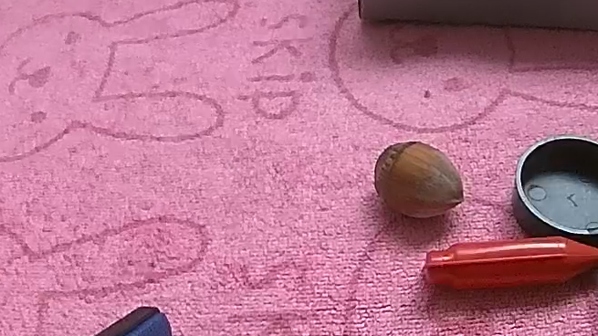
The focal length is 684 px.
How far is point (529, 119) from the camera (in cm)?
21.0
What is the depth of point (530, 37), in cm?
23.8
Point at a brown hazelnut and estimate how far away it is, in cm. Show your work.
Position in the image: (417, 179)
Opposite edges: (374, 180), (461, 180)
Apparent size = 461 - 374 = 87 px
Real size ≈ 2.3 cm
Distance from the camera = focal length · real size / apparent size = 684 · 2.3 / 87 = 18.1 cm
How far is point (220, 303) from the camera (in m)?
0.164
